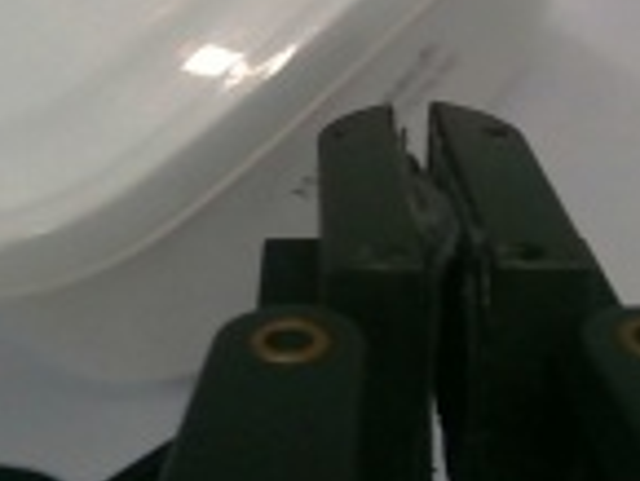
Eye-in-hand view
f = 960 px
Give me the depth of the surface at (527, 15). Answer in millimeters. 156 mm.
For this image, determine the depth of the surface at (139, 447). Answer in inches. 5.6 in.
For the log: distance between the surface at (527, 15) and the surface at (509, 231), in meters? 0.085 m.
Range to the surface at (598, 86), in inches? 6.2 in.
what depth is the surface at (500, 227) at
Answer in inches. 3.2 in.
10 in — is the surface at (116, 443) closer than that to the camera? Yep.
